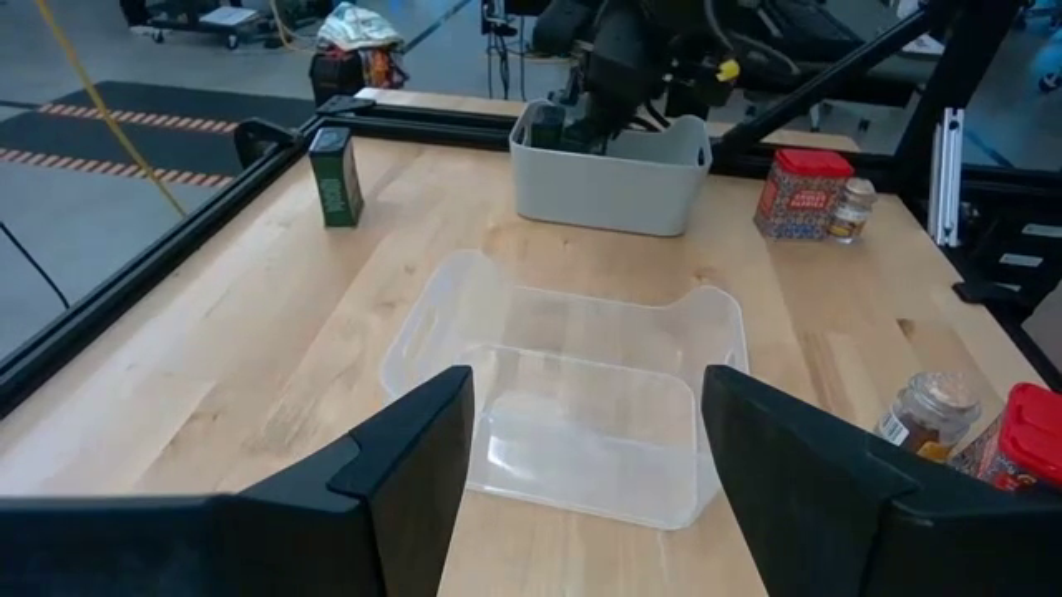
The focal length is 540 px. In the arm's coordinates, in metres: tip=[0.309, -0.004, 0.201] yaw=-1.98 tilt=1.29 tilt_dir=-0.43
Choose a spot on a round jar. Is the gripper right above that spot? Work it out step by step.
Round jar: at (935, 412)
Where the gripper would land: below the picture
Offset right in the picture ≈ 0.238 m
Offset up in the picture ≈ 0.143 m
Picture right, in the arm's axes = (cos(yaw), sin(yaw)) = (cos(-1.98), sin(-1.98)) = (-0.398, -0.917)
Picture up, in the arm's axes = (-sin(yaw), cos(yaw)) = (0.917, -0.398)
Move = offset right × picture right + offset up × picture up = 0.238 × (-0.398, -0.917) + 0.143 × (0.917, -0.398) = (0.036, -0.275) m
New position = tip + move = (0.309, -0.004) + (0.036, -0.275) = (0.345, -0.279) m
Distance to move = √(0.036² + (-0.275)²) = 0.277 m
Lined up (within 0.02 m)? 0.277 ≥ 0.02, so no
